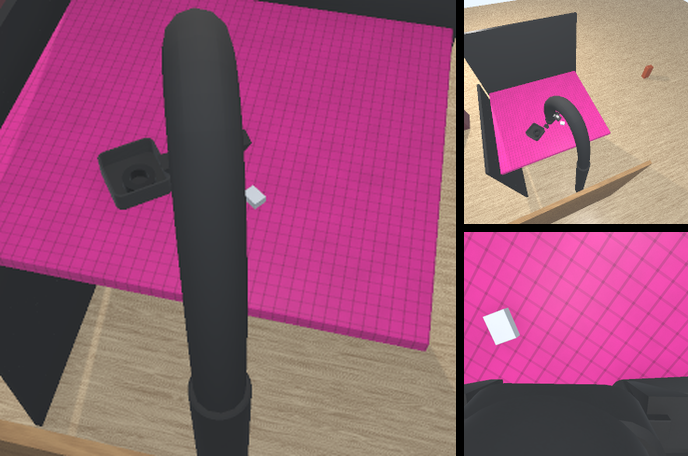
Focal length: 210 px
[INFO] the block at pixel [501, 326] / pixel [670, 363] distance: 18.8 cm.
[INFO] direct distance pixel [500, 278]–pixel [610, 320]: 12.4 cm.
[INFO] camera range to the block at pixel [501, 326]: 21.9 cm.
